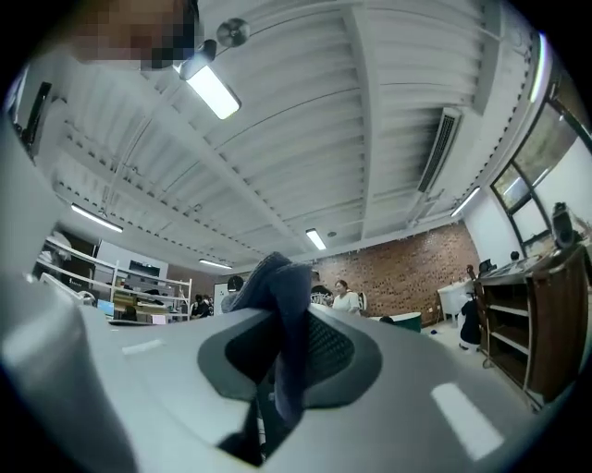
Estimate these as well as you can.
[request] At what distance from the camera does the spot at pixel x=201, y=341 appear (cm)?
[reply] ~4 cm
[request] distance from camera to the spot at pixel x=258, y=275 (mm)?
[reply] ~89 mm
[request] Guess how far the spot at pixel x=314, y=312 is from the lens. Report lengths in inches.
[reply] ~3 in
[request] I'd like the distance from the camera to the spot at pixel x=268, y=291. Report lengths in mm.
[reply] ~88 mm
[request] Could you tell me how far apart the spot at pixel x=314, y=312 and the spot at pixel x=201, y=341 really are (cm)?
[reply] ~7 cm
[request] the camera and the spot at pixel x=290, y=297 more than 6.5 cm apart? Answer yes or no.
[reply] Yes
